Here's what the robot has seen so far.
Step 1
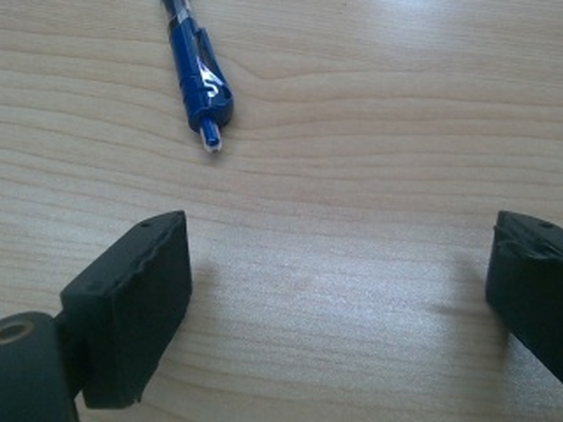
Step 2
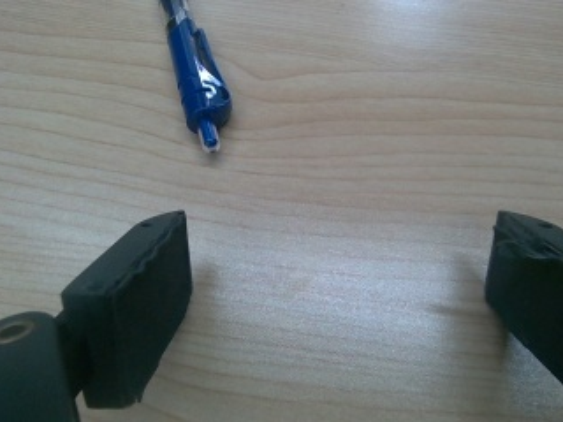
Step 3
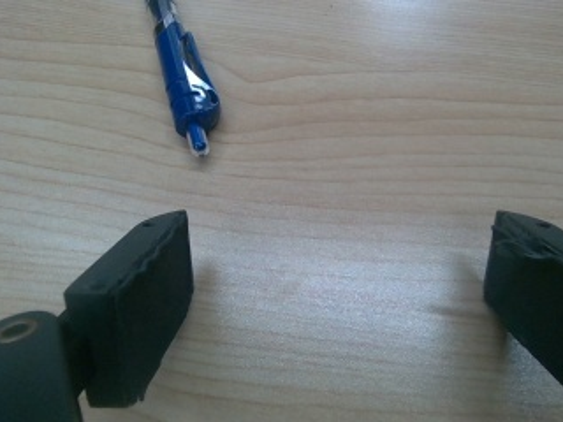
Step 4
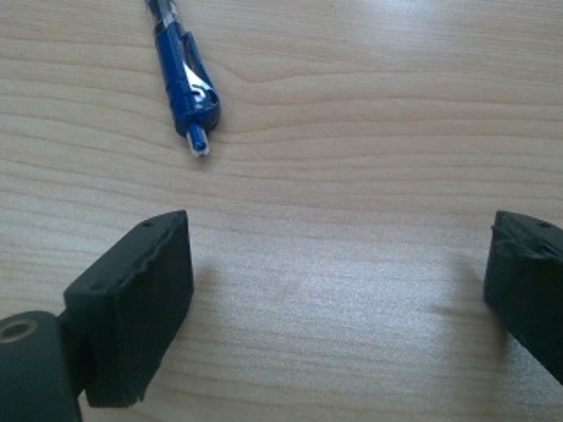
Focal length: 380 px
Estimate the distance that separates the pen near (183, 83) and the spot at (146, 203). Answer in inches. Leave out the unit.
1.7
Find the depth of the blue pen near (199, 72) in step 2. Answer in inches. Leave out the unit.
5.2
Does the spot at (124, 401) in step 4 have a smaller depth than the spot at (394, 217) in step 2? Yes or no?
Yes.
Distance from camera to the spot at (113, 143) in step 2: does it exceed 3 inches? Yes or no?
Yes.
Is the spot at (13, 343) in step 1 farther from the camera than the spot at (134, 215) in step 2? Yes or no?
No.
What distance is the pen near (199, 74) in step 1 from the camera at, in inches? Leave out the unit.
5.2
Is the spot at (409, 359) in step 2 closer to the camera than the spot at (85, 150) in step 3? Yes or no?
Yes.
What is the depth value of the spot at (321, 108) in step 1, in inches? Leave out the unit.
5.3
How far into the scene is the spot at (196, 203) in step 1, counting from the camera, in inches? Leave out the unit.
4.7
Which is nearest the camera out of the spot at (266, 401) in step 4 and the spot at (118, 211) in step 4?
spot at (266, 401) in step 4
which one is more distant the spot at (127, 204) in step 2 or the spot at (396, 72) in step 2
spot at (396, 72) in step 2
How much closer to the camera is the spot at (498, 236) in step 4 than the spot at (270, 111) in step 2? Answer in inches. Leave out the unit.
2.1
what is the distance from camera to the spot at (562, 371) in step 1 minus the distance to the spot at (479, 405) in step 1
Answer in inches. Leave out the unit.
-0.9
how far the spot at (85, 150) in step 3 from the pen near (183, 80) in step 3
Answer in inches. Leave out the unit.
1.6
